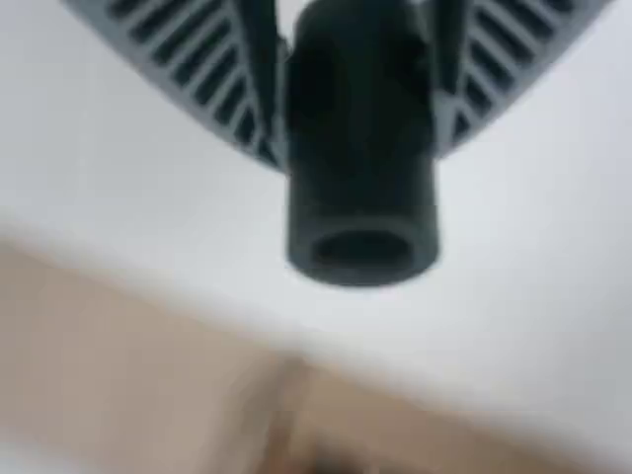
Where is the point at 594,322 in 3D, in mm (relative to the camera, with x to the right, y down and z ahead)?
(169, 54, 283)

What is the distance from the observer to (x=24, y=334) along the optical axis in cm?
27.4

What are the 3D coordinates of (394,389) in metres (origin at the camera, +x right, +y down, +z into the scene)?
(0.039, 0.088, 0.259)

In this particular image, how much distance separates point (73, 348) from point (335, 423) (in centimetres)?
16.3

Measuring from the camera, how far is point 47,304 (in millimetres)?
284

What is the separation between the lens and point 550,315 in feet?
0.932

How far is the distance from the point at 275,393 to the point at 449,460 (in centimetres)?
10.2

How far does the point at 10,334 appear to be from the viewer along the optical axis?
274 millimetres

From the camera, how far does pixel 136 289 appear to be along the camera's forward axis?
0.290 meters

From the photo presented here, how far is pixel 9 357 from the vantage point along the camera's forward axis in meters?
0.266

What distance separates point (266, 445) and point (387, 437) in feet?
0.218

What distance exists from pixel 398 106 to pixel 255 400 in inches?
8.01

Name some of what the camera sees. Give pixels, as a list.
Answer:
- black sleeve (361, 177)

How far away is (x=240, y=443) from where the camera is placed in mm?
243

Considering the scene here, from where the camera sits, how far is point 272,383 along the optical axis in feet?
0.853
